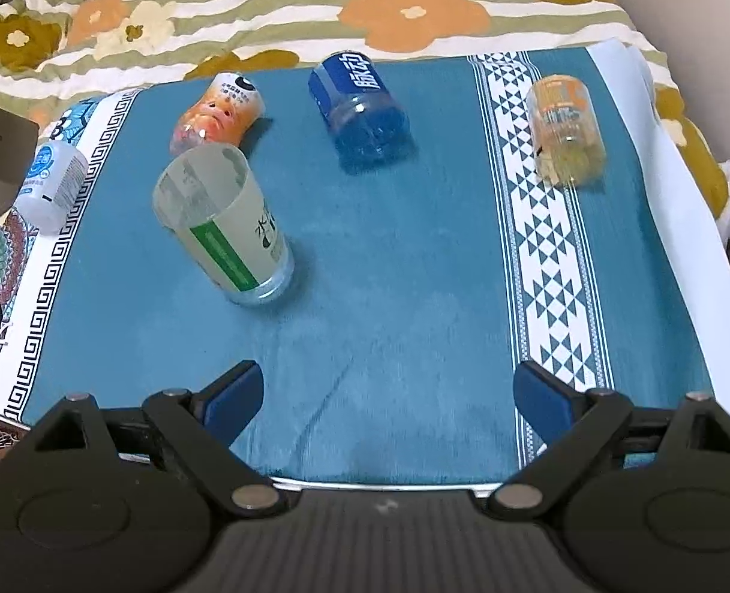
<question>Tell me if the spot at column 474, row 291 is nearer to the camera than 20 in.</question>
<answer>Yes</answer>
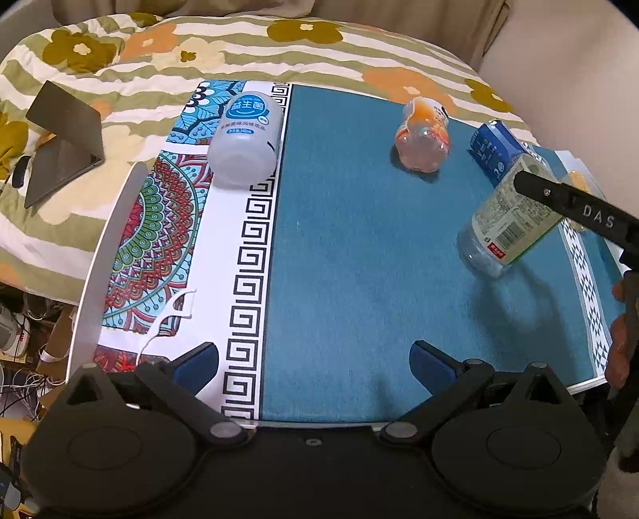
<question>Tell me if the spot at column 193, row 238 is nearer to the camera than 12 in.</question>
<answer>Yes</answer>
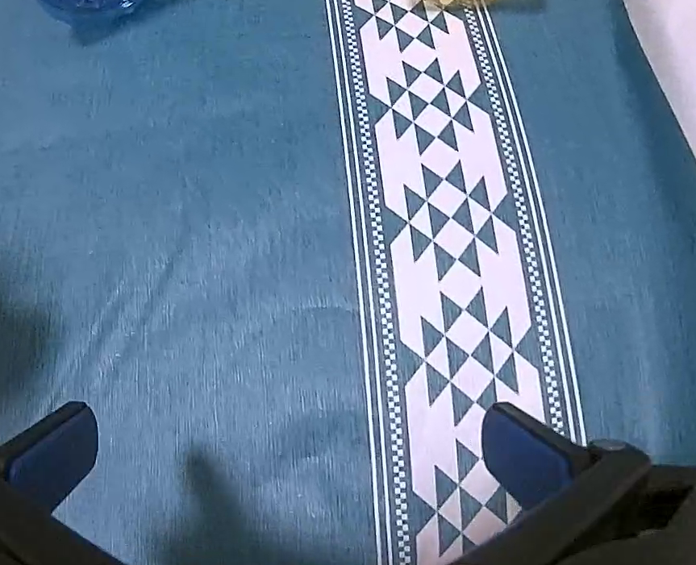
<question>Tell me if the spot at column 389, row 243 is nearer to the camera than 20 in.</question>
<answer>Yes</answer>
